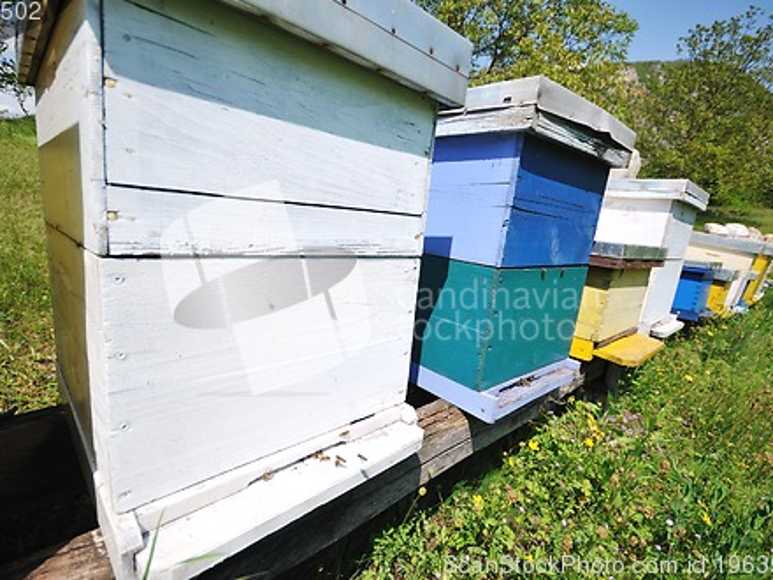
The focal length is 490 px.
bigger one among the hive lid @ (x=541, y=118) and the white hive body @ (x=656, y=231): The white hive body
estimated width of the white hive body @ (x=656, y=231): 43cm
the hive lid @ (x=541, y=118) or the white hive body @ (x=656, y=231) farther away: The white hive body
